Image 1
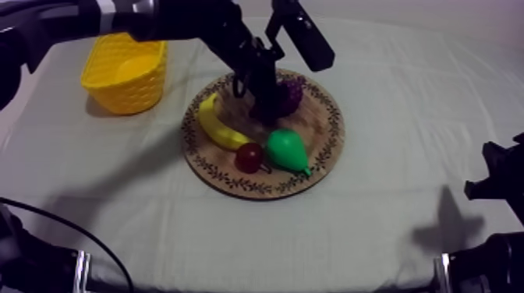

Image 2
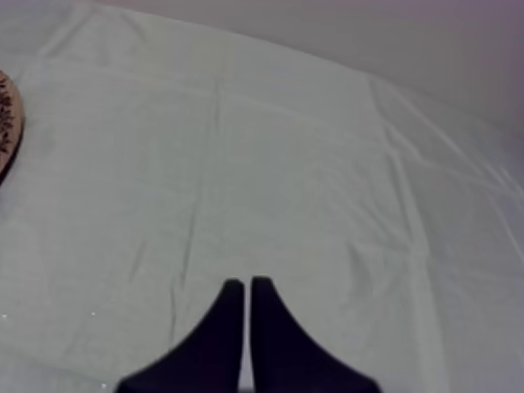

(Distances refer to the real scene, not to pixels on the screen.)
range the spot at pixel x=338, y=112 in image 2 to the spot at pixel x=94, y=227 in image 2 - 13.4 inches
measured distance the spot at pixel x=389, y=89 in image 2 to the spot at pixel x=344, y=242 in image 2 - 13.7 inches
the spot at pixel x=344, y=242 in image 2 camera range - 14.1 inches
